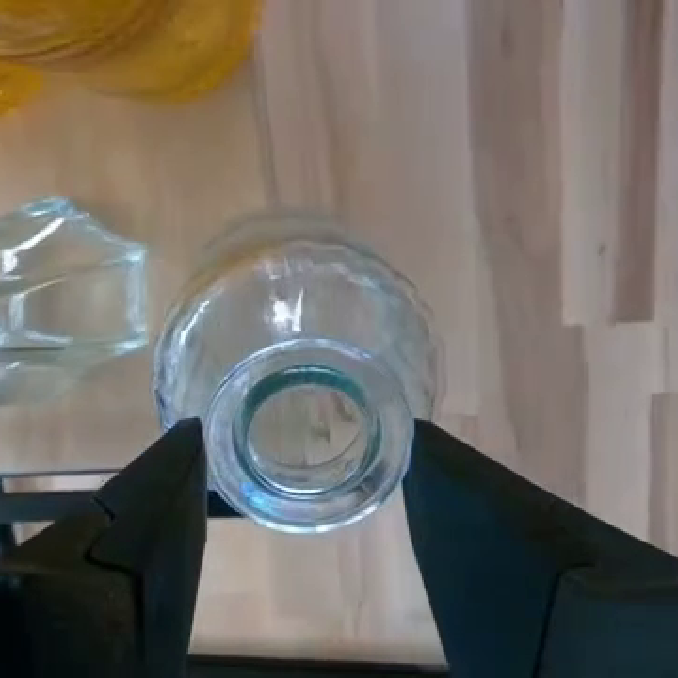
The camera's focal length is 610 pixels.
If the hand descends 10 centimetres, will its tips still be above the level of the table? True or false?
true
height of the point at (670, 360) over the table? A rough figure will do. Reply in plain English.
Its height is 0 centimetres.
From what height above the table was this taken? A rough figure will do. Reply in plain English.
The camera is at 34 centimetres.
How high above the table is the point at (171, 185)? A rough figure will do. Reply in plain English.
It's 15 centimetres up.
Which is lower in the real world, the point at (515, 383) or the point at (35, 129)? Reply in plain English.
It's the point at (515, 383).
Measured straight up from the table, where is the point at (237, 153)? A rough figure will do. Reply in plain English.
Its height is 15 centimetres.
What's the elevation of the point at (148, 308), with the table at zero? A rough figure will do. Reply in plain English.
Its height is 15 centimetres.
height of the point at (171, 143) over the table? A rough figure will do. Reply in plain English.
Its height is 15 centimetres.
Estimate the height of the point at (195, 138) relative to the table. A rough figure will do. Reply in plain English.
It's 15 centimetres up.
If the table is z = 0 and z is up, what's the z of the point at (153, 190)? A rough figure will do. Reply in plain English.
Its height is 15 centimetres.
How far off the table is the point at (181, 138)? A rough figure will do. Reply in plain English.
It's 15 centimetres up.
